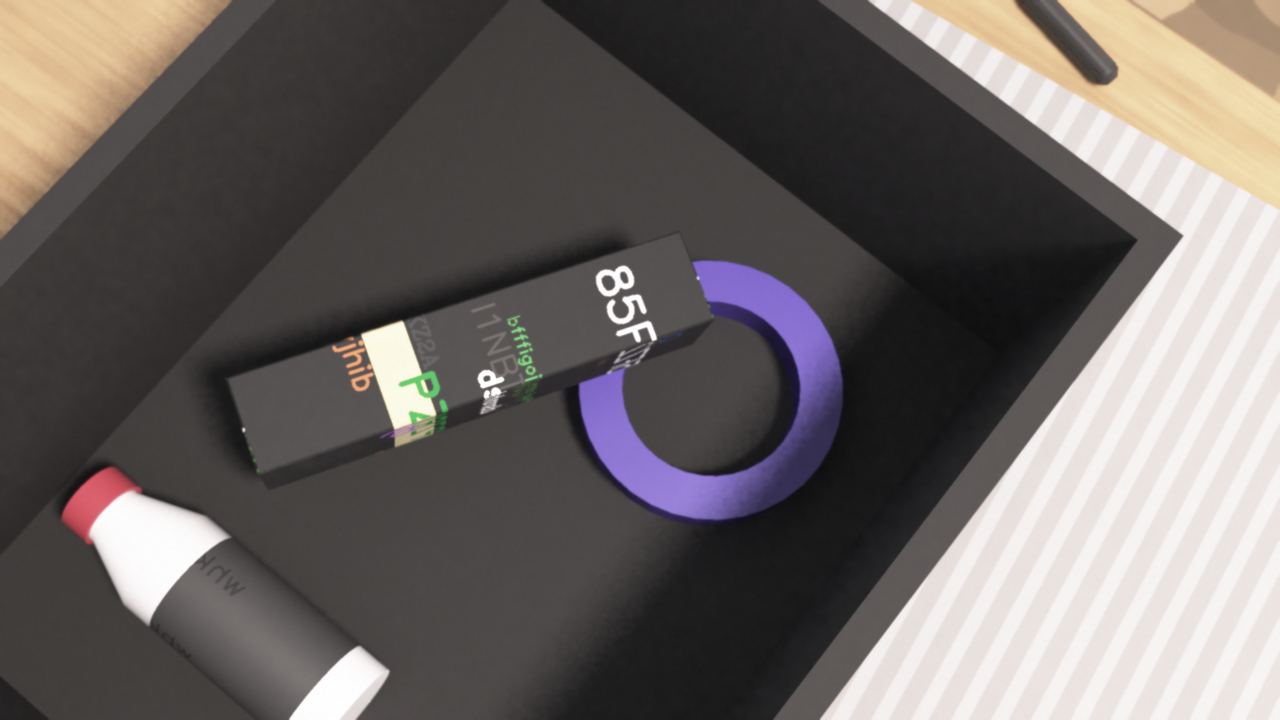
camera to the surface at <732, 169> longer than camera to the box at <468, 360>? Yep
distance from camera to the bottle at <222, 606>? Roughly 56.5 centimetres
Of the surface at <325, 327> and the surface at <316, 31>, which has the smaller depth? The surface at <316, 31>
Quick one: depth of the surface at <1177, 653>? Roughly 62.5 centimetres
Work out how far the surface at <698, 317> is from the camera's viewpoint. Roughly 57.5 centimetres
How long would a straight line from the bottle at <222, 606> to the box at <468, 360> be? Roughly 13.6 centimetres
